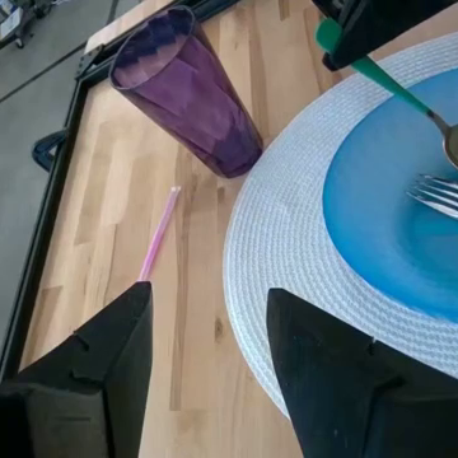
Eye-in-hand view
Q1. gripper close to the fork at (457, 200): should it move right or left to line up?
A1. right

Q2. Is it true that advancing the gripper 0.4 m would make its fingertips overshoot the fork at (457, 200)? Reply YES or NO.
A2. YES

